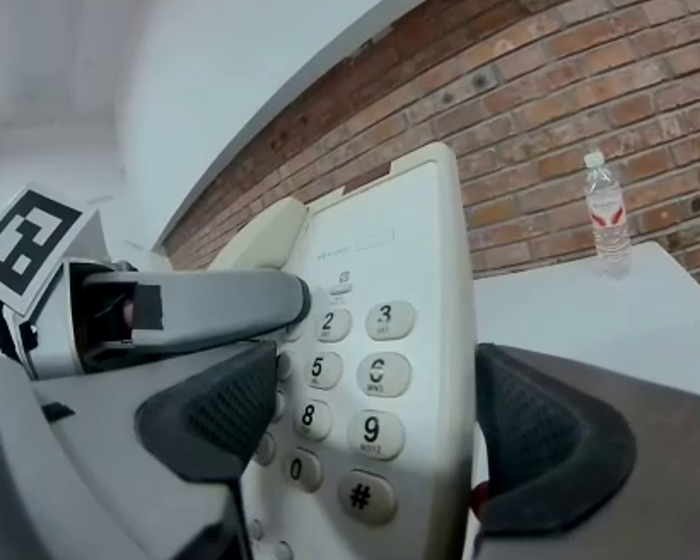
Depth reading at the number keys near (367, 374)? Measure in inches. Return JSON.
Answer: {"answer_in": 3.4}
Which object has the greater depth, the spot at pixel (593, 337) or the spot at pixel (536, 99)? Return JSON.
Answer: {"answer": "spot at pixel (536, 99)"}
Give me the direct distance from the number keys near (367, 374) to the spot at pixel (536, 99). Measure in inches. Return JSON.
Answer: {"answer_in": 24.5}
Which is farther from the spot the photo was taken from, the spot at pixel (395, 296) or the spot at pixel (268, 195)? Return JSON.
Answer: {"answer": "spot at pixel (268, 195)"}
How far does the spot at pixel (497, 381) lie from the point of view of this shot? Measure in inches. Return JSON.
Answer: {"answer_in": 2.8}
